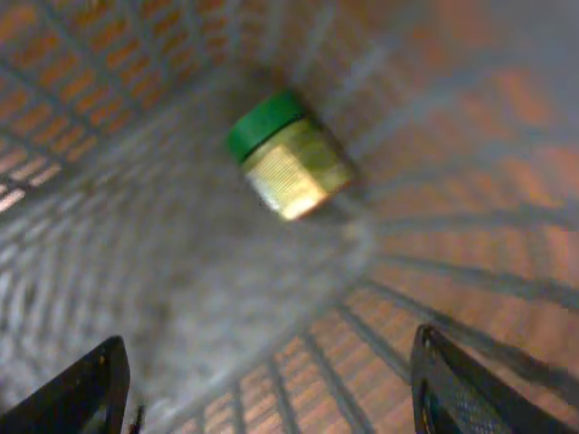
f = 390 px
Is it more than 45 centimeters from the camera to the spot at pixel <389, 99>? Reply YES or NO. NO.
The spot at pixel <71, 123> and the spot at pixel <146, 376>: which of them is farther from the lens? spot at pixel <146, 376>
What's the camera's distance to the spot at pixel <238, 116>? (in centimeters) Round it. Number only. 34
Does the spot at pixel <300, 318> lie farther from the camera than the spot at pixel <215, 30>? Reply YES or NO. YES.
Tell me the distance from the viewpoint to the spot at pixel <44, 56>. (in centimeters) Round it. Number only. 20
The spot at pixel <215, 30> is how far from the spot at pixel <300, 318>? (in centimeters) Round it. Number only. 24
